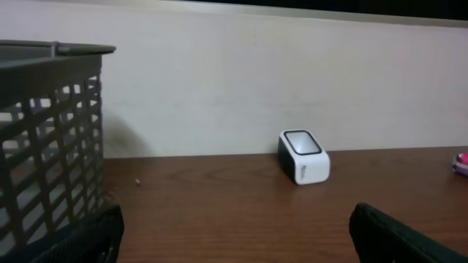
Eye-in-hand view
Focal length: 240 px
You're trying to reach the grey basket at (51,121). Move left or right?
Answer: Left.
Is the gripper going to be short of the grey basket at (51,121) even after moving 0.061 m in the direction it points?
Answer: Yes.
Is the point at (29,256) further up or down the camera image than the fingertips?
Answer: Down.
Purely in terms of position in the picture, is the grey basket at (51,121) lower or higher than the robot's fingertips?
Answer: Higher.
